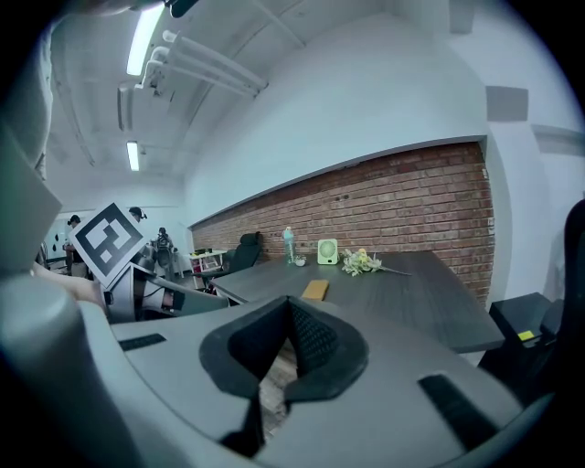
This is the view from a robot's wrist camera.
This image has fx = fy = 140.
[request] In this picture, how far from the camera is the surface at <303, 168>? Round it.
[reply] 42 inches.
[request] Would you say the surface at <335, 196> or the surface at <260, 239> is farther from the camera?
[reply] The surface at <260, 239>.
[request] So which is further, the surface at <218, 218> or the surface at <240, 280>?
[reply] The surface at <218, 218>.
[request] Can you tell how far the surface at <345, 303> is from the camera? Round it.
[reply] 16 inches.
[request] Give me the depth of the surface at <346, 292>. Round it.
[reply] 18 inches.
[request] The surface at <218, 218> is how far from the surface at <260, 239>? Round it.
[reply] 48 inches.
